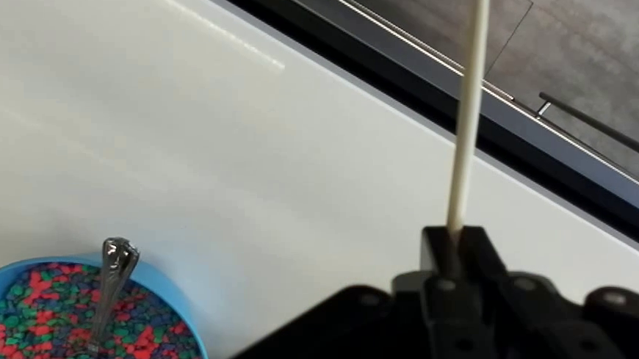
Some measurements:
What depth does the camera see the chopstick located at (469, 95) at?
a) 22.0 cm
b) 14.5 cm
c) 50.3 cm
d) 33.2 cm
b
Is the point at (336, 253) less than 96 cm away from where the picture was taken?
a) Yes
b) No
a
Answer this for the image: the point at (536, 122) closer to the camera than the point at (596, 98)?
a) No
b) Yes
b
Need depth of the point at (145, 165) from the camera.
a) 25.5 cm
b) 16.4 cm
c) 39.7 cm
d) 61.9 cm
c
